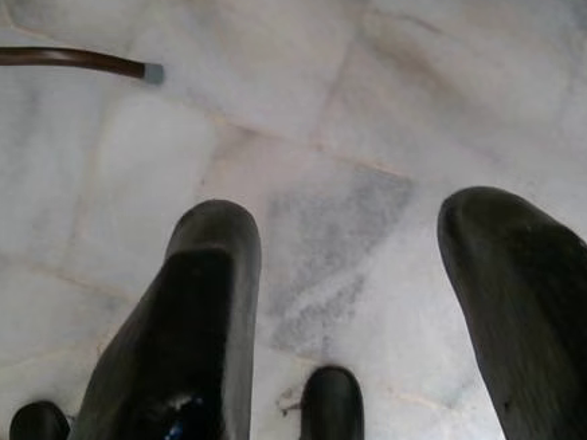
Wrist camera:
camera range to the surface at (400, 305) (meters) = 0.650
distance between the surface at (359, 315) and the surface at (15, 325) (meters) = 0.425
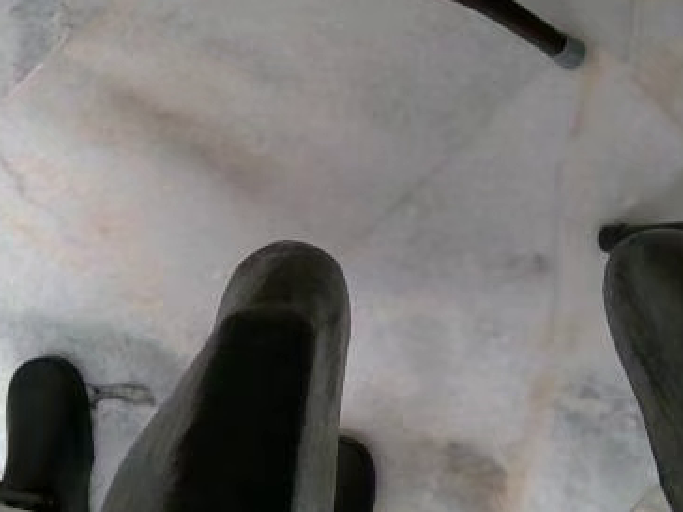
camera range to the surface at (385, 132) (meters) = 0.661
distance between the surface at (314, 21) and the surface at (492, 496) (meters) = 0.440
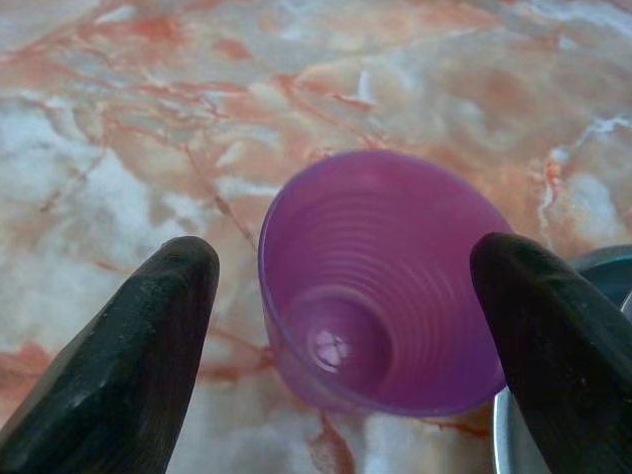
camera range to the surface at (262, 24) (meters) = 0.298
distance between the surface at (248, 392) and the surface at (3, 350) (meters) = 0.098
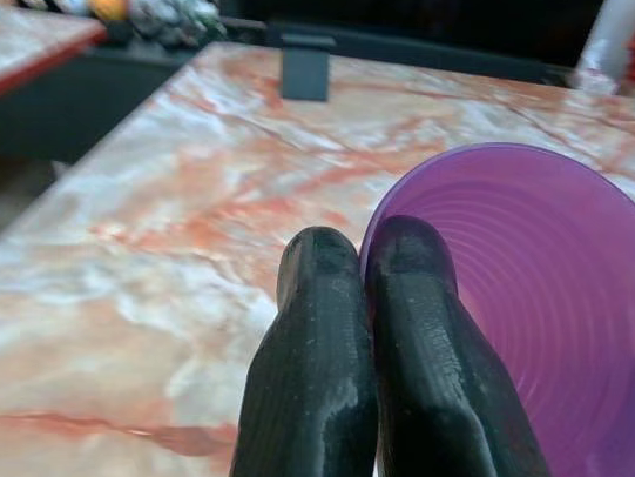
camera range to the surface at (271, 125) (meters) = 0.572
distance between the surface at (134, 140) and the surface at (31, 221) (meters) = 0.160
